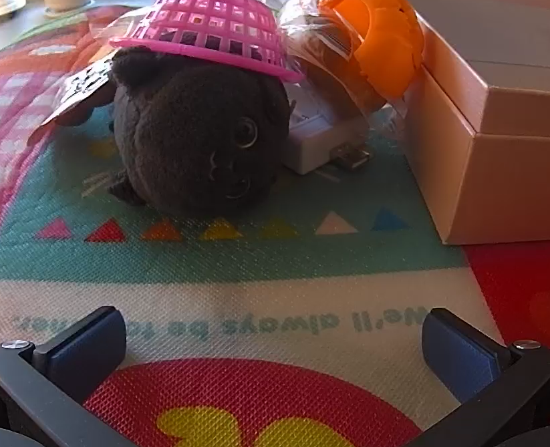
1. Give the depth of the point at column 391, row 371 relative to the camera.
Somewhere near 14.6 centimetres.
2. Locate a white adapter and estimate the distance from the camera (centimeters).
column 323, row 143, 21.7 centimetres
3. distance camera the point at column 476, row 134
The camera is 15.6 centimetres from the point at column 476, row 134.
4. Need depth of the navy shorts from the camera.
I can't tell, because I don't see any navy shorts.
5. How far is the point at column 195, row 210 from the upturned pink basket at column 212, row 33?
Close to 6.4 centimetres.
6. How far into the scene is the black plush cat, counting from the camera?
Its depth is about 15.9 centimetres.
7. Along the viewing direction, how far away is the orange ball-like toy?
Maybe 18.2 centimetres.
